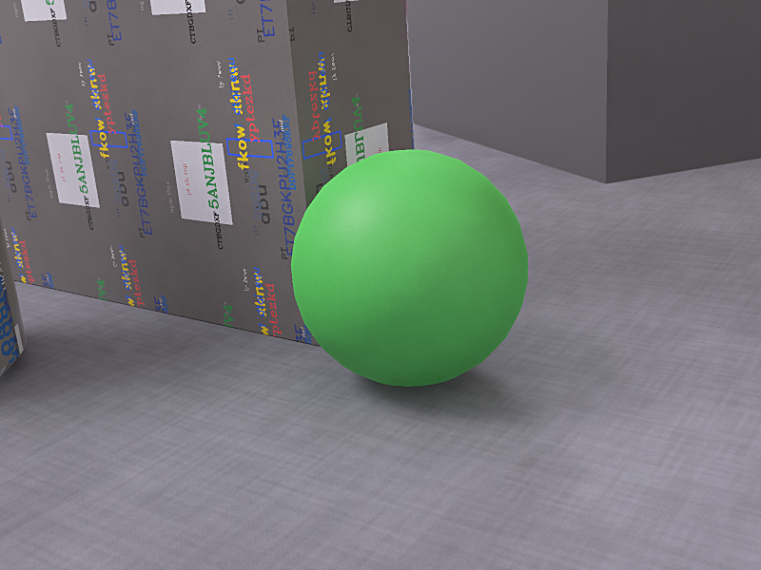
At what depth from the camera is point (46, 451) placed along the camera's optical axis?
0.786ft

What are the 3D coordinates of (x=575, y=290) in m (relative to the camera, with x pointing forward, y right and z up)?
(0.328, 0.071, -0.002)

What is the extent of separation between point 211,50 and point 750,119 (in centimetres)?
33.7

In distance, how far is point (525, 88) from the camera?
538 millimetres

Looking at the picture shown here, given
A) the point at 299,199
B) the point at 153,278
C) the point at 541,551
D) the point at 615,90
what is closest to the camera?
the point at 541,551

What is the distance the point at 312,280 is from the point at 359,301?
1.6 centimetres

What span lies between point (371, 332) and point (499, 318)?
0.113 ft

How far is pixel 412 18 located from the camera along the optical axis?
67.4cm

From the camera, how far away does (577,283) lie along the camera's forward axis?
33.5 centimetres

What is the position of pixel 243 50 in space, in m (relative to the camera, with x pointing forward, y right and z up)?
(0.273, -0.041, 0.071)

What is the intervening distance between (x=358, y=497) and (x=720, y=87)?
37.0 centimetres

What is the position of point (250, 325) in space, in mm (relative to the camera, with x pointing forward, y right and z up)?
(309, -44, -14)

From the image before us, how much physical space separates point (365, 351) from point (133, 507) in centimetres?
6.8

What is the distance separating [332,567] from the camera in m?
0.18

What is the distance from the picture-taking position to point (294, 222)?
283 millimetres

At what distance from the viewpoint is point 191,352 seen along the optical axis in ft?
0.97

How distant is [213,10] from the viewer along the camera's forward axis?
0.28 metres

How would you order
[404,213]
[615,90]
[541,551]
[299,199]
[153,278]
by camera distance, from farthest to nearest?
1. [615,90]
2. [153,278]
3. [299,199]
4. [404,213]
5. [541,551]

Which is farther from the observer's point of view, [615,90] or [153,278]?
[615,90]

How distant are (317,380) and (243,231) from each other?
59 millimetres

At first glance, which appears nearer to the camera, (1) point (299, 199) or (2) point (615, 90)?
(1) point (299, 199)

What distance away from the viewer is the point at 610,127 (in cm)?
46.9

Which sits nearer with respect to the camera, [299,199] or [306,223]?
[306,223]
